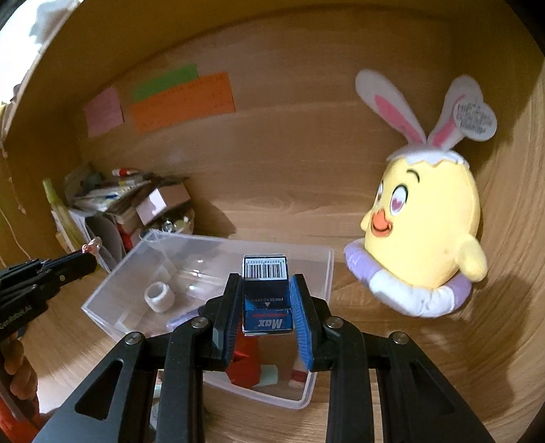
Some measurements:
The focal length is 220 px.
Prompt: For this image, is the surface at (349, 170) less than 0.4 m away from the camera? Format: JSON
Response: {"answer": true}

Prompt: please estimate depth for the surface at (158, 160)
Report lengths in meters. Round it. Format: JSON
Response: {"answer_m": 0.36}

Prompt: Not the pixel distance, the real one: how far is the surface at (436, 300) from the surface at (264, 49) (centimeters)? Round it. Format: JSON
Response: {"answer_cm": 34}

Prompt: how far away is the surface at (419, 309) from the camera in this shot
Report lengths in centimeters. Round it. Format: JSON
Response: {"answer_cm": 15}

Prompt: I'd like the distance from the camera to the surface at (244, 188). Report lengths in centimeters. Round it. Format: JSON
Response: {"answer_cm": 35}

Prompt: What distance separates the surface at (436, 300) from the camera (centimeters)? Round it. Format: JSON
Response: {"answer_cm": 14}

